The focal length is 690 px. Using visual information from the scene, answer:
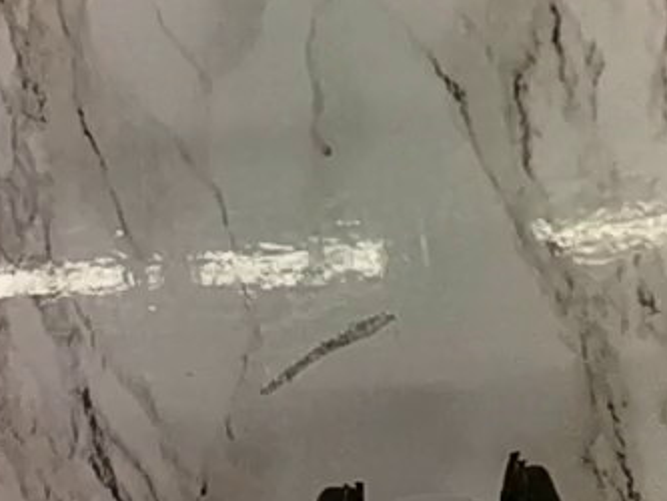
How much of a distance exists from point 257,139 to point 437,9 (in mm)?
39

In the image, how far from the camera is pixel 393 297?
120mm

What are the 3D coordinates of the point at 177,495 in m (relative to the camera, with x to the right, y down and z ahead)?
(-0.032, 0.050, 0.132)

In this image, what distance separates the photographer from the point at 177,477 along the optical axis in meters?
0.132

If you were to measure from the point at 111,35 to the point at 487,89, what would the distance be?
7.1cm

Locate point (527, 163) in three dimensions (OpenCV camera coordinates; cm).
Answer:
(3.3, -1.5, 11.3)

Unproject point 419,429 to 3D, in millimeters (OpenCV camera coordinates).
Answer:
(15, 33, 122)

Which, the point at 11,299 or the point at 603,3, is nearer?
the point at 603,3

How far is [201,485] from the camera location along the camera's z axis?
0.131m

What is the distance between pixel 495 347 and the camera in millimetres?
118

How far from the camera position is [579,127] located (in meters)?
0.111

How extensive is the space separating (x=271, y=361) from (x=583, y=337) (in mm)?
56

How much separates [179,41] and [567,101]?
7.0 centimetres

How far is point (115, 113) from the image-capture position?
12.4cm

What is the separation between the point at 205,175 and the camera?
0.403ft

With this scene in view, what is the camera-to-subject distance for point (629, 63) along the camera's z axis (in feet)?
0.355

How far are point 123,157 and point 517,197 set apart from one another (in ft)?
0.237

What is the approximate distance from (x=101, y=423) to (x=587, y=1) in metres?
0.123

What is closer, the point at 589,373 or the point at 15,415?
the point at 589,373

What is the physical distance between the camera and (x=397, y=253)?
0.390 ft
